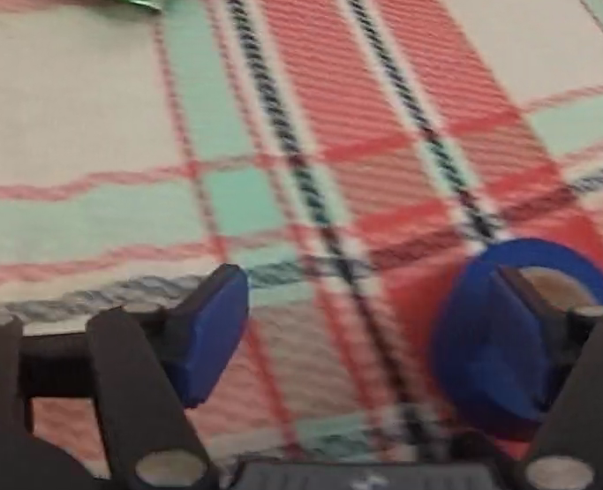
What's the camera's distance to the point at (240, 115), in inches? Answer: 8.4 inches.
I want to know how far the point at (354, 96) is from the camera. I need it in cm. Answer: 22.6 centimetres.
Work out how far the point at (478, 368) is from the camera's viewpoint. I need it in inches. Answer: 6.3 inches.
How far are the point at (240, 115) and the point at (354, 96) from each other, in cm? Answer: 4.2 centimetres.
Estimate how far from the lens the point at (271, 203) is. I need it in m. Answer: 0.196 metres.
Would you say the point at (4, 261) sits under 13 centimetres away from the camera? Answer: No.
